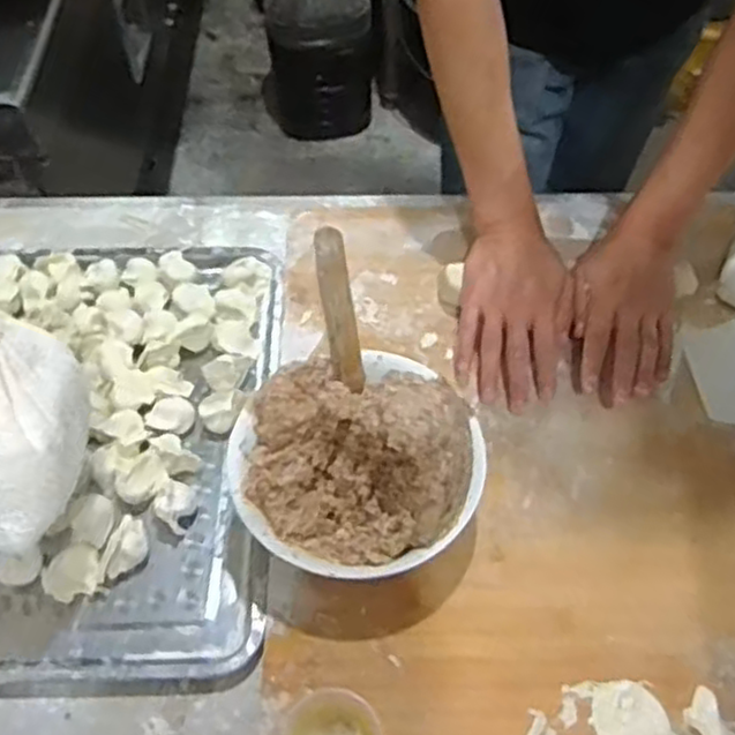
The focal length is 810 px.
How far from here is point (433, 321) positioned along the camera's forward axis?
2.562 feet

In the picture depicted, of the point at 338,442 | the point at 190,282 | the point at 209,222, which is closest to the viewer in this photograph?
the point at 338,442

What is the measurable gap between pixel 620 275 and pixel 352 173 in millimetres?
1406

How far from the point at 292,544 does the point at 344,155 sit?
1.60 meters

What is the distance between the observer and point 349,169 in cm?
204.5

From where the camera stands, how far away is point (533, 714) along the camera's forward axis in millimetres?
570

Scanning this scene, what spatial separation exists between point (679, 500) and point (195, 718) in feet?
1.39

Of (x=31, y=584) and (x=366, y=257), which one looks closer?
(x=31, y=584)

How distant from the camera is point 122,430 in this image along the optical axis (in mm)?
705

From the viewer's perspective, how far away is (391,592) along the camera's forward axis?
0.62 meters

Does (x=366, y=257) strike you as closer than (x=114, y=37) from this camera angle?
Yes

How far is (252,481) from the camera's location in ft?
1.98

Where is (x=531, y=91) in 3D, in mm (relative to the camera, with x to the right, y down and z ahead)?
(208, -348, 1029)

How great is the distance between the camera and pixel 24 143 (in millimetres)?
981

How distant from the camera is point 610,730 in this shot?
56.1cm

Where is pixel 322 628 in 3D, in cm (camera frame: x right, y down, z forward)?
(-3.4, 19.9, 60.9)

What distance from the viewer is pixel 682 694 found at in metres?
0.58

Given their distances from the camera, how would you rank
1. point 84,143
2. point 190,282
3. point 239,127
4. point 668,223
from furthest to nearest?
point 239,127 → point 84,143 → point 190,282 → point 668,223

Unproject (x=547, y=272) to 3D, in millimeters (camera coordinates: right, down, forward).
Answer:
(160, -84, 715)

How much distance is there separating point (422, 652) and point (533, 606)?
0.09 metres

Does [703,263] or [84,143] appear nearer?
[703,263]

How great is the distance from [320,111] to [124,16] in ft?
2.51

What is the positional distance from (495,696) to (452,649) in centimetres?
4.5
